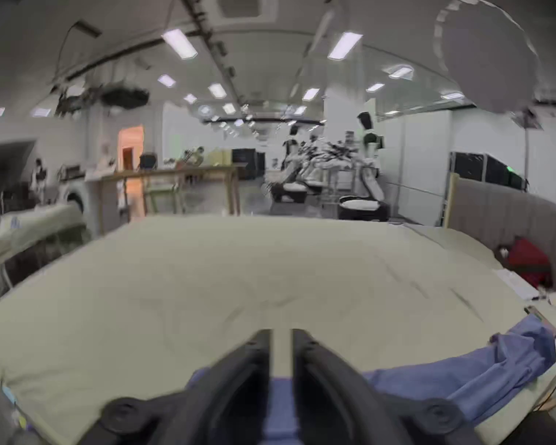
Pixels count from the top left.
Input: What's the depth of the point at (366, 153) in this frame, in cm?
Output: 236.6 cm
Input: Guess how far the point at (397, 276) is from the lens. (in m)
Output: 0.522 m
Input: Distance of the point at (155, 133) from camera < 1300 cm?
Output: yes
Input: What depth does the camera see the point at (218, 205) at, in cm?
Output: 393.7 cm
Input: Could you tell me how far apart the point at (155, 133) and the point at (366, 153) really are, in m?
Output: 6.426 m
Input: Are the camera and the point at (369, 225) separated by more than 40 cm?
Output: yes
